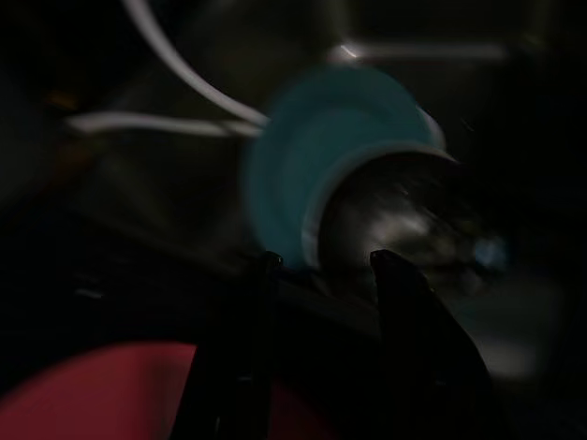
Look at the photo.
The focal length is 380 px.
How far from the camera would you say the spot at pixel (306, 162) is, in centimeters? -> 32.1 cm
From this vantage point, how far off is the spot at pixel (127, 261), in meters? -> 0.225 m
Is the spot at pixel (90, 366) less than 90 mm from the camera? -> No
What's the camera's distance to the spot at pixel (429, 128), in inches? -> 12.7 in
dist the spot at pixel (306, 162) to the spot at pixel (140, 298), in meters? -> 0.176 m
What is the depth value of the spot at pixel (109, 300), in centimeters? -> 20.8 cm
